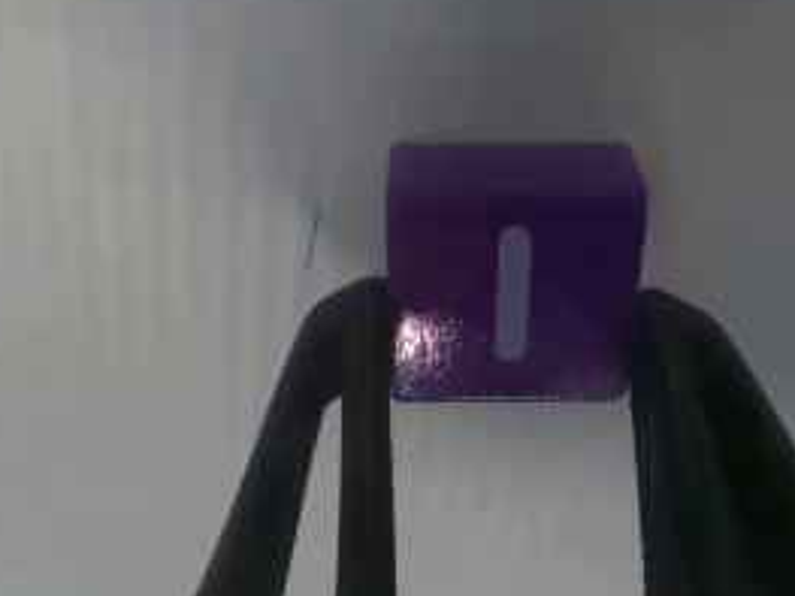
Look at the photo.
Tell me how wide the block at x=515, y=219 is.
=> About 1.1 in
